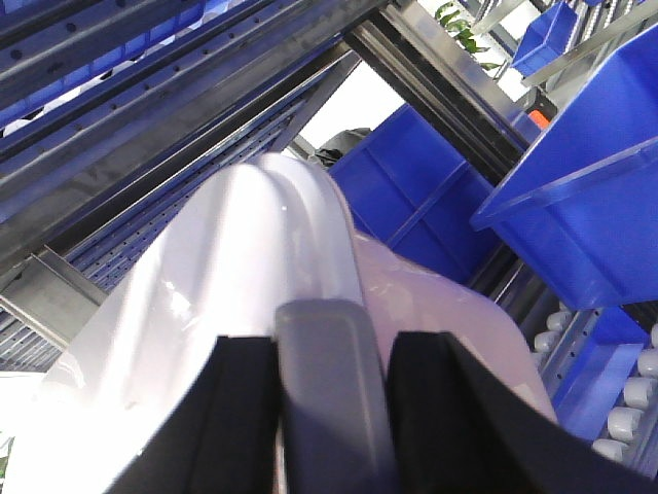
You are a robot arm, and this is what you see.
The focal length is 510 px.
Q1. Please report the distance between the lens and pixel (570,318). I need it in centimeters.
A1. 74.1

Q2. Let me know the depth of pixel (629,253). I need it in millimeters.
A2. 504

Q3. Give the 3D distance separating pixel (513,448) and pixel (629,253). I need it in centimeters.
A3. 51.2

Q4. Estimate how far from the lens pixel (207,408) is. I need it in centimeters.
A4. 8.2

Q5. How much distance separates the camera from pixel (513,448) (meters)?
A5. 0.069

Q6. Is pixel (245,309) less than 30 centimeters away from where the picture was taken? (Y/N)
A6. Y

